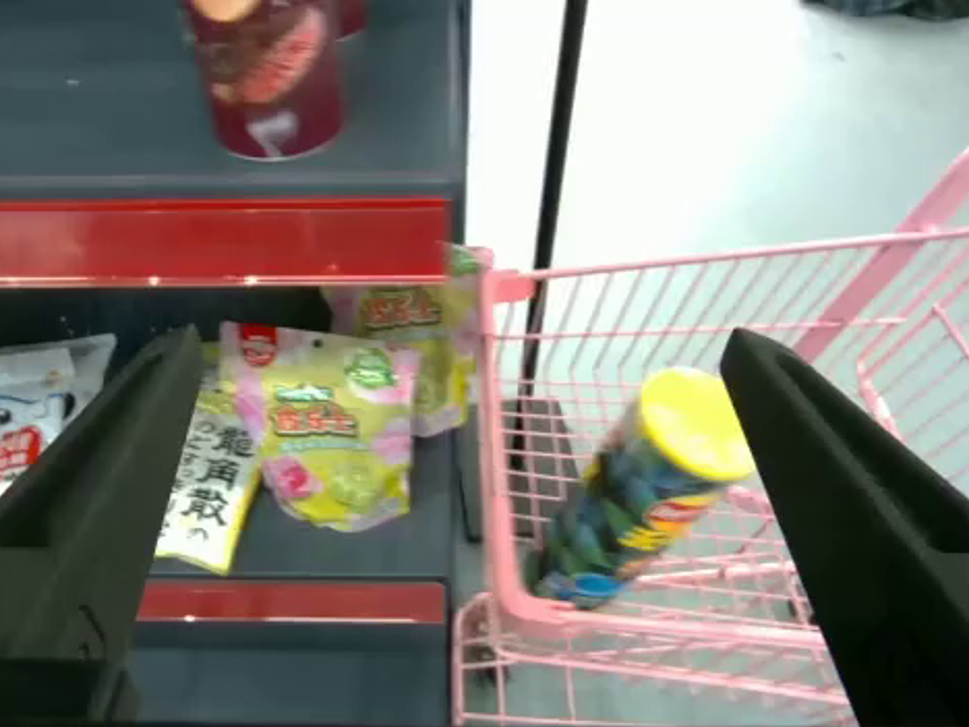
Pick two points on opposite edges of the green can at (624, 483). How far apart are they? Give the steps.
Actual span ≈ 6.6 cm
Endpoints: (597, 452), (673, 539)
Apparent span = √((673 - 597)² + (539 - 452)²) = 116 px
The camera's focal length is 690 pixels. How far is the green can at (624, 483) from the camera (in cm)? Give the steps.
Distance = focal length × actual span / apparent span = 690 × 6.6 / 116 = 39.3 cm
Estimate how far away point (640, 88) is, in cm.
224.7
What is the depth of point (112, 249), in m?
0.324
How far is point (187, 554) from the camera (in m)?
0.635
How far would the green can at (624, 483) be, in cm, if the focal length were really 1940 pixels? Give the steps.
Distance = focal length × actual span / apparent span = 1940 × 6.6 / 116 = 110.4 cm
